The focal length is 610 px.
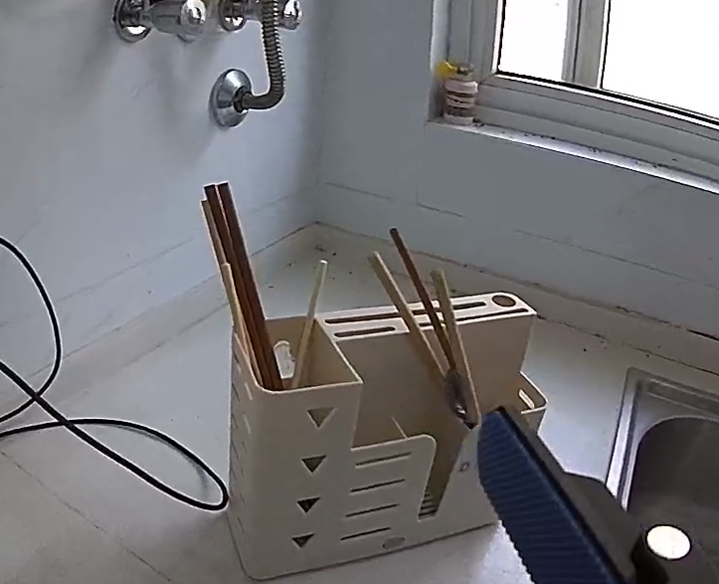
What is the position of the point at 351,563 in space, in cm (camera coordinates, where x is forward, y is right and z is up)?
(41.3, 0.1, -19.6)

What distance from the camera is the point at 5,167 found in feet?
1.33

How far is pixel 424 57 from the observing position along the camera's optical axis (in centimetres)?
74.0

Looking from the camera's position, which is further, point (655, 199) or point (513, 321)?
point (655, 199)

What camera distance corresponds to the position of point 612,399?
0.63 metres

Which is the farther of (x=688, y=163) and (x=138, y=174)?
(x=688, y=163)

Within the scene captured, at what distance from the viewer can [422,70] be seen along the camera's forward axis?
748 mm

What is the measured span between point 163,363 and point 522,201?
0.48 m

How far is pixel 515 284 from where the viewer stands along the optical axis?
79.6 centimetres

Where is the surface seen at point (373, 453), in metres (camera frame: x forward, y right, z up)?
(0.361, 0.011, -0.097)

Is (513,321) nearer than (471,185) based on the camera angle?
Yes

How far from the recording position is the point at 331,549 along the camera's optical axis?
0.40m

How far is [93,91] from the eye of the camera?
461 millimetres

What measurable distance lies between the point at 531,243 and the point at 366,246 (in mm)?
238

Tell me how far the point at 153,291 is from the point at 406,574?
1.268ft

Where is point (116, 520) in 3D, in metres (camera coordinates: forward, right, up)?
(0.412, -0.175, -0.176)

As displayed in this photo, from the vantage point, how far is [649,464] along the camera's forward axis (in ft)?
2.02

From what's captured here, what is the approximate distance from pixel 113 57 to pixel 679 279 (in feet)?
2.25

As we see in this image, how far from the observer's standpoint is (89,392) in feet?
1.78

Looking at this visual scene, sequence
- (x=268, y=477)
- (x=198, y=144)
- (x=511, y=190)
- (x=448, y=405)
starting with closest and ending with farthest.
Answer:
(x=268, y=477) → (x=448, y=405) → (x=198, y=144) → (x=511, y=190)

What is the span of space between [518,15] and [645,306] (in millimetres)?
419

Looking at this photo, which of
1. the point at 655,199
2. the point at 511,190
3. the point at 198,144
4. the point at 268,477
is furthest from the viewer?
the point at 511,190

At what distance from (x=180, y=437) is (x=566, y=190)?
1.743ft
